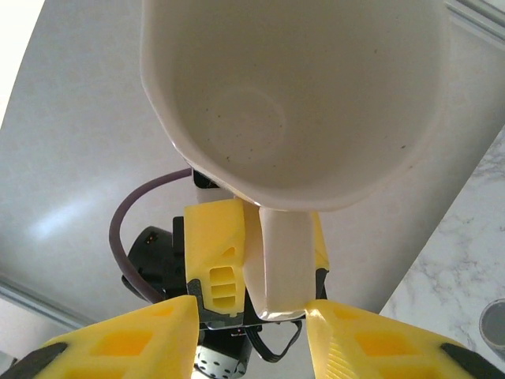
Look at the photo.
The handle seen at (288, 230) is where the white mug needs to go. Does it have to move closer to the camera or farther from the camera? closer
OK, so which way does the white mug need to be slid to line up with the gripper, left or right in this view? left
Vertical direction only, in the image: which way is the white mug from the handle, up or down? up
